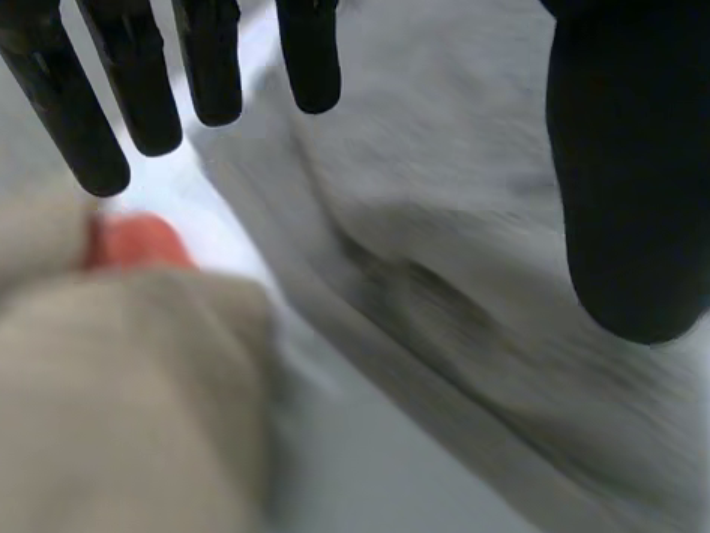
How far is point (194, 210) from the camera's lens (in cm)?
38.8

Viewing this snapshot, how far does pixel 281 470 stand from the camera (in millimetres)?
210

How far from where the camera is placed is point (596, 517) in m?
0.163

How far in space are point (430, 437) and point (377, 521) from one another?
32 millimetres

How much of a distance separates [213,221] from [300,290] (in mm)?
113

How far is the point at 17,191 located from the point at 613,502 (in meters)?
0.641

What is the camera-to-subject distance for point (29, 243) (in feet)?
0.889

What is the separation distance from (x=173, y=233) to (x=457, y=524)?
0.245 m

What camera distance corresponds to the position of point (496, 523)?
169mm

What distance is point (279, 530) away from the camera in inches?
7.60

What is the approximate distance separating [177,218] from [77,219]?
0.094 meters

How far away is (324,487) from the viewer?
0.198 metres

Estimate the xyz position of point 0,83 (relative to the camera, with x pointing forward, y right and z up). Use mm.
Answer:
(573, -357, 185)

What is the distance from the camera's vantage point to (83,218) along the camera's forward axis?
308 millimetres

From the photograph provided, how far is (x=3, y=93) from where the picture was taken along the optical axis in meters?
0.578

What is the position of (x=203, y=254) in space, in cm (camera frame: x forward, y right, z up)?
(34.3, -8.9, 0.7)

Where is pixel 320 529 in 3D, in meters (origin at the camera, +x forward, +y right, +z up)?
(0.188, -0.011, -0.086)
